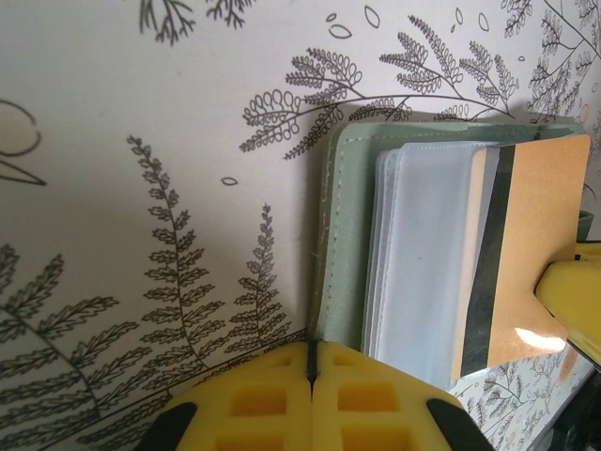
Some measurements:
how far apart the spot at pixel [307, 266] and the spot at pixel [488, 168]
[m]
approx 0.062 metres
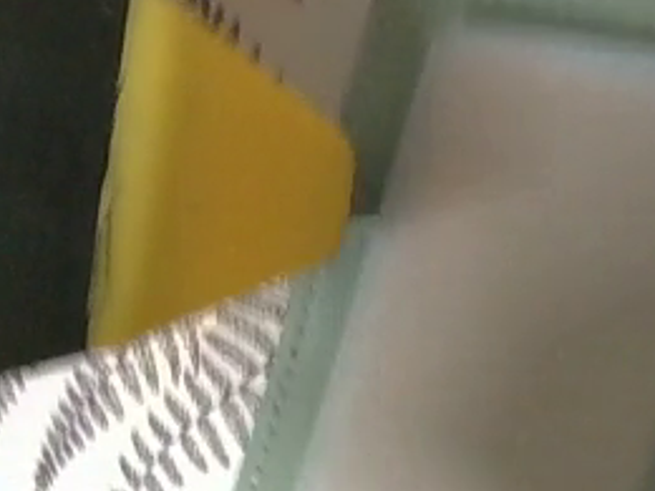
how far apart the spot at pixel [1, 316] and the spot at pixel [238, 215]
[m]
approx 0.028 metres
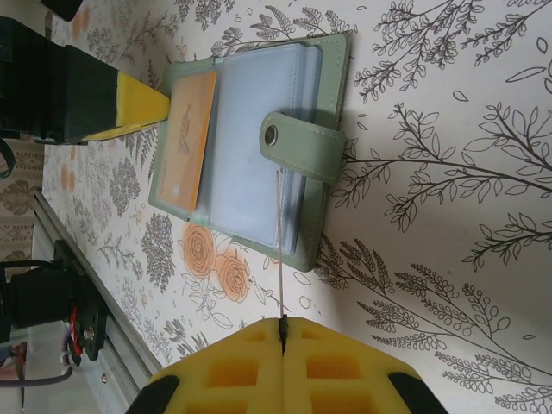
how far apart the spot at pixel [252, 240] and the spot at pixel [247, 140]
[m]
approx 0.051 metres
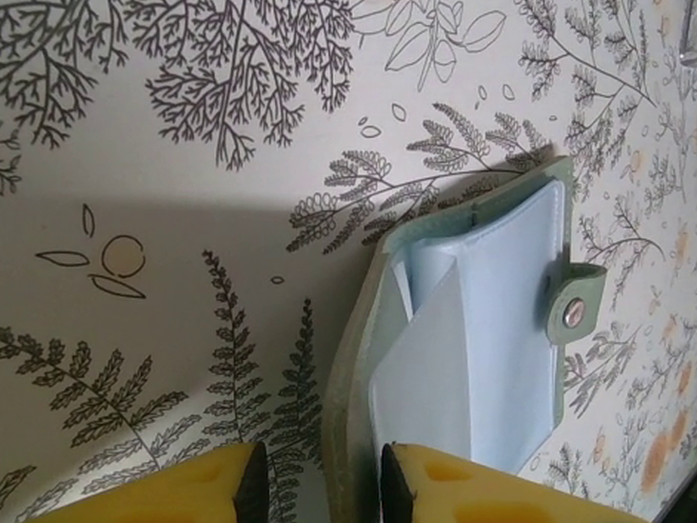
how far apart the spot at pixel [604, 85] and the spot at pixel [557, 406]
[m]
approx 0.117 metres
